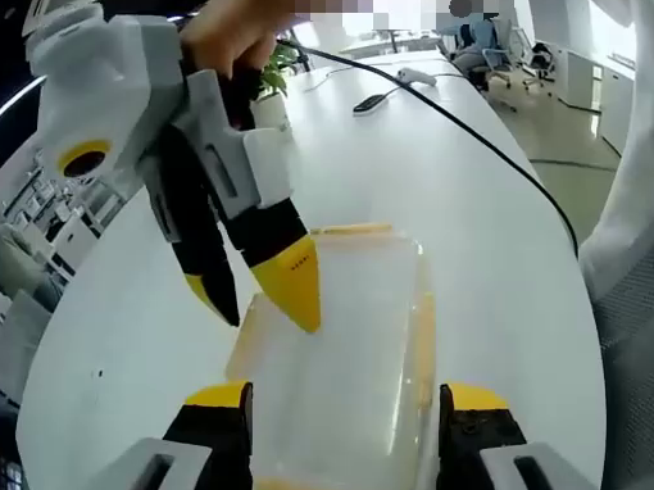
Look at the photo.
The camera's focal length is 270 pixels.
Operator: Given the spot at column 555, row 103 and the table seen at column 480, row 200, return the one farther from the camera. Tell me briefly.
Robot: The spot at column 555, row 103 lies farther out.
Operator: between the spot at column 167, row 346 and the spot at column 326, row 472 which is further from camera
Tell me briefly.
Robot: The spot at column 167, row 346 is the farther one.
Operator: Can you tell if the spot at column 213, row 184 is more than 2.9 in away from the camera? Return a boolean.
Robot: true
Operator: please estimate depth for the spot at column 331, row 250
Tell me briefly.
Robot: Close to 11.3 in.
